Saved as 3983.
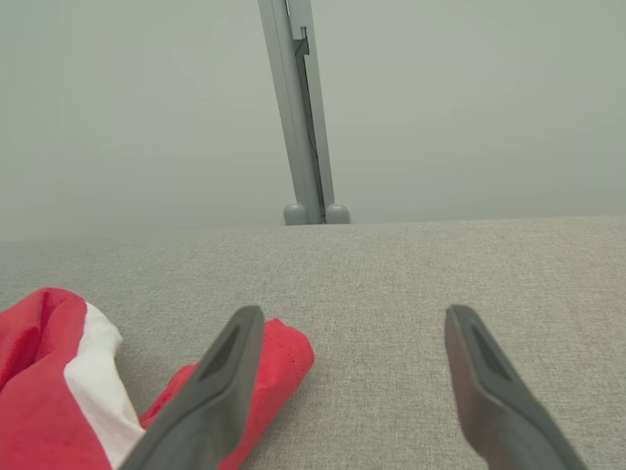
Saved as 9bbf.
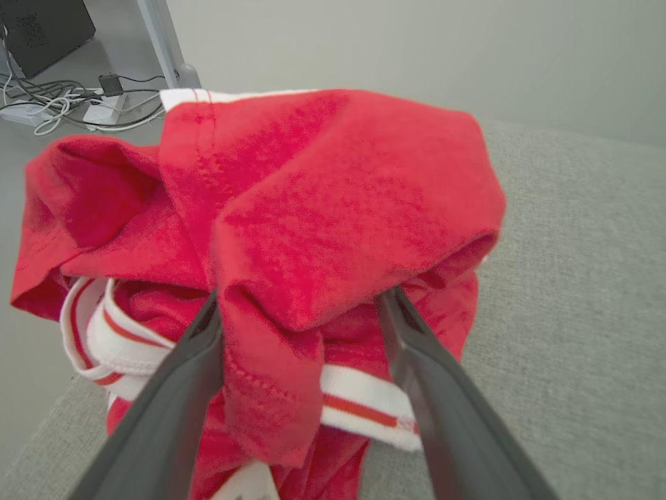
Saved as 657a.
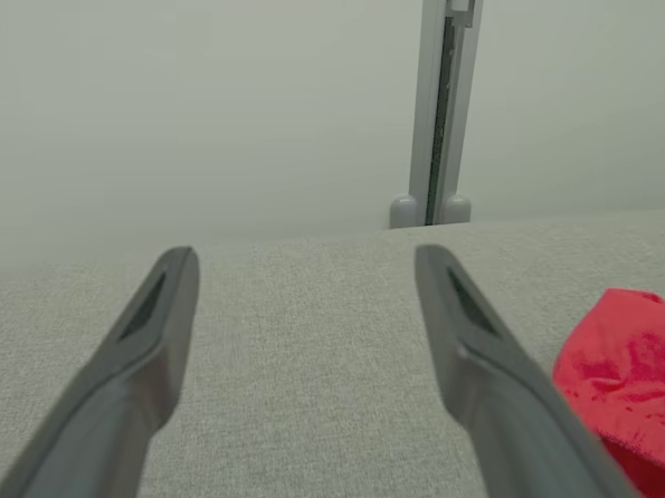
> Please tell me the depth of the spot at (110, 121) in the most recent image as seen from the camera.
Roughly 66.4 cm.
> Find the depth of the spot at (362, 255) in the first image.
Roughly 36.9 cm.
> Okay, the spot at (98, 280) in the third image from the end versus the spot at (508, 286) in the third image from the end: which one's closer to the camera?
The spot at (508, 286) in the third image from the end is closest.
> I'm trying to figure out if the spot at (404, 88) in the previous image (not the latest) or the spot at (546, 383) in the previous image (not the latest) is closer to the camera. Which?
The spot at (546, 383) in the previous image (not the latest) is closest.
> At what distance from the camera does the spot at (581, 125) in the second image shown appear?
Close to 54.9 cm.
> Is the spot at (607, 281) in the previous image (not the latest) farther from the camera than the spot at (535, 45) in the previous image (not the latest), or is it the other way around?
The spot at (535, 45) in the previous image (not the latest), by depth.
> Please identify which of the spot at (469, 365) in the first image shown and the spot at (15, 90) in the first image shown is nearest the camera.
The spot at (469, 365) in the first image shown is nearer the lens.
